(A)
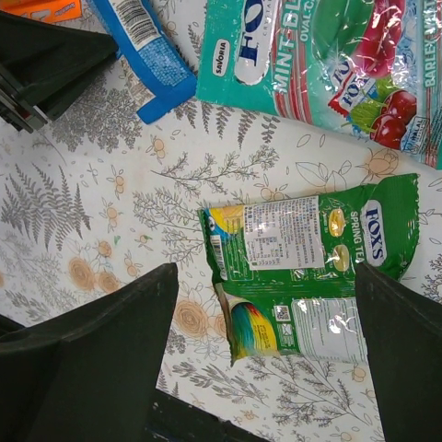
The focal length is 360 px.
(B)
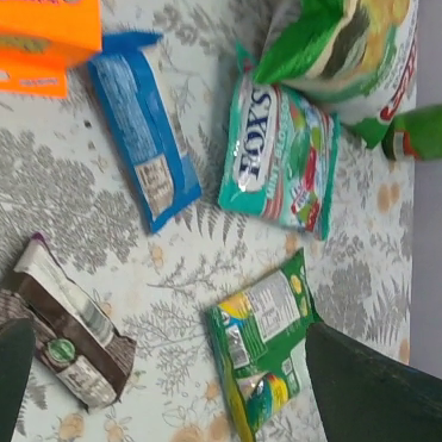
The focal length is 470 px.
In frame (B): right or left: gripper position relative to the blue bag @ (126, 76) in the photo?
right
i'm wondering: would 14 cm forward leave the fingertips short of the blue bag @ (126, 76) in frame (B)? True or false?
true
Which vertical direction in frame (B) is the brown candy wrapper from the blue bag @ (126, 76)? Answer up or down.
down
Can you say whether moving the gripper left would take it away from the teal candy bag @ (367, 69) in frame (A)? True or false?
true
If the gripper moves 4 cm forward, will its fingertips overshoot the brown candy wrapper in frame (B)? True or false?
false
